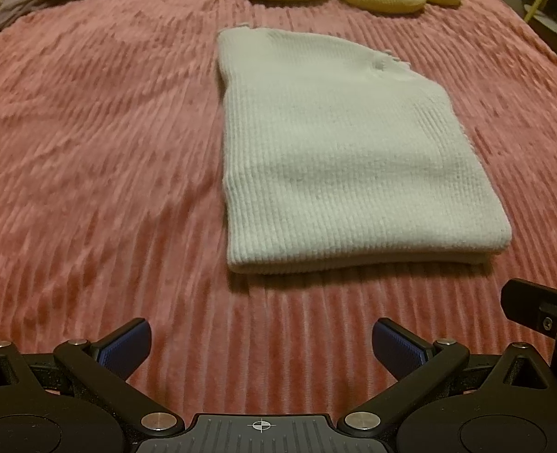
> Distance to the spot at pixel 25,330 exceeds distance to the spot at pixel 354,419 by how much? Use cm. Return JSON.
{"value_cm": 13.7}
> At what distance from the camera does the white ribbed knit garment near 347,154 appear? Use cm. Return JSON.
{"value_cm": 22.4}
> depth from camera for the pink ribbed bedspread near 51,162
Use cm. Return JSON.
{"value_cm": 28.7}
